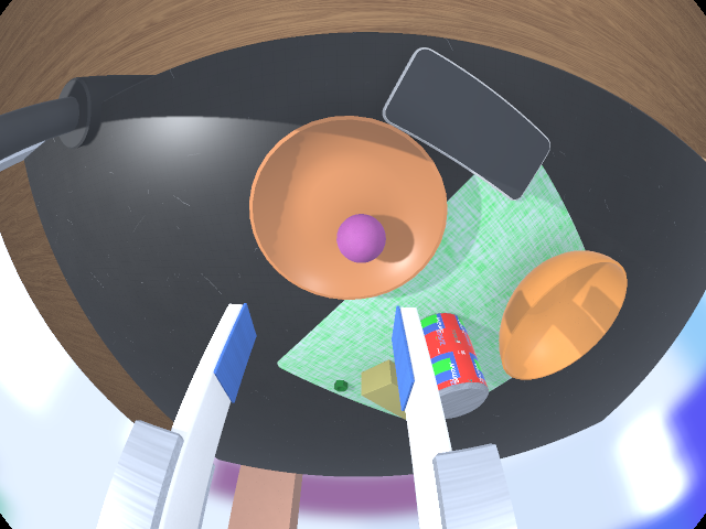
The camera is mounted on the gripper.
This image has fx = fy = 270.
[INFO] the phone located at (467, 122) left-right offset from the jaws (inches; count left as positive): -4
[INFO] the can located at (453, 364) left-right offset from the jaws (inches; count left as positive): -5
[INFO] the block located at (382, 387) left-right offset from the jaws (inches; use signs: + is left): -2
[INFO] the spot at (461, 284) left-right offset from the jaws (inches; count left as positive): -5
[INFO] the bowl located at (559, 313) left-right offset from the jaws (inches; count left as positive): -12
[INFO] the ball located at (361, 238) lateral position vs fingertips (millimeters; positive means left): -21
